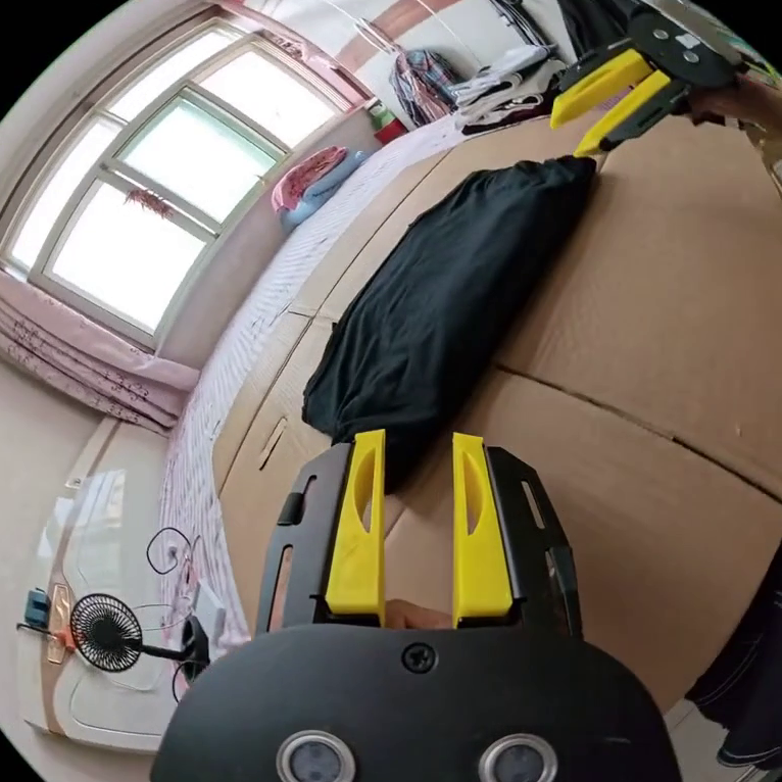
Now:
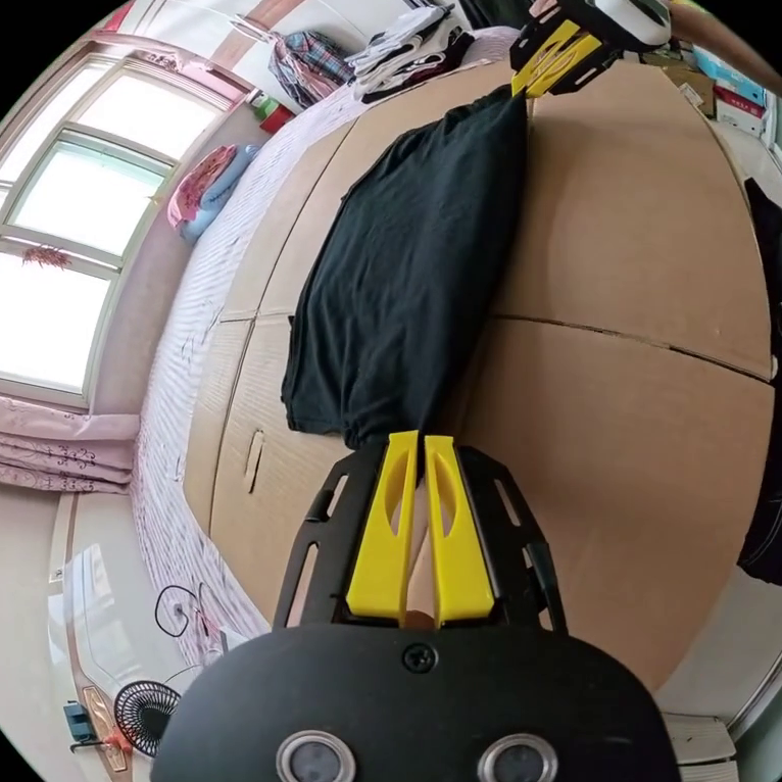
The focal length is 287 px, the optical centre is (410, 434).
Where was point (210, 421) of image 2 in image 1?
[252, 396]
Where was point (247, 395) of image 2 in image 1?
[286, 384]
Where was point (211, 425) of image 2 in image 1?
[252, 400]
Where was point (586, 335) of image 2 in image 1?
[580, 405]
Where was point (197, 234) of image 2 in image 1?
[295, 223]
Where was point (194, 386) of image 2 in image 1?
[251, 361]
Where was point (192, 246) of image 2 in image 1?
[288, 234]
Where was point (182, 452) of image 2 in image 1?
[223, 416]
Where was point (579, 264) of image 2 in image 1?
[596, 330]
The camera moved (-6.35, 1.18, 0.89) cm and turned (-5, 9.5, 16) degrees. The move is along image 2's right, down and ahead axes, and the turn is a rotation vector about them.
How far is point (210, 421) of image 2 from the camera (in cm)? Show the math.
Same point in image 1: (252, 396)
Lens distortion: too large to triangulate
Depth by eye: about 63.8 cm
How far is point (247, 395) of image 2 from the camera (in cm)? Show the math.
Same point in image 1: (286, 384)
Lens distortion: too large to triangulate
Depth by eye: about 52.5 cm
